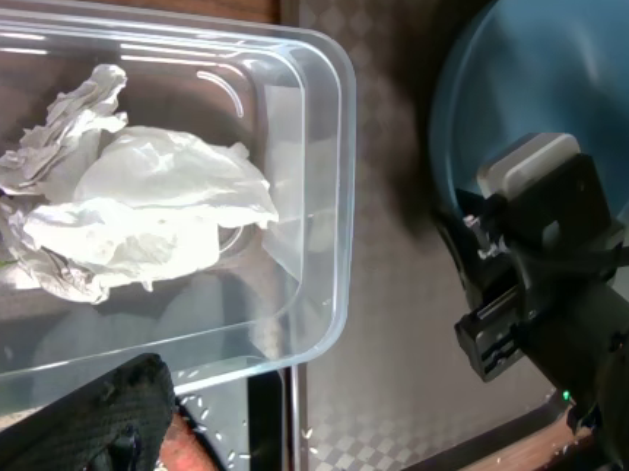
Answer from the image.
Query: Estimate the distance between the fingertips and the pale blue bowl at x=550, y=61. (Unit: centimeters) Number only.
Result: 31.3
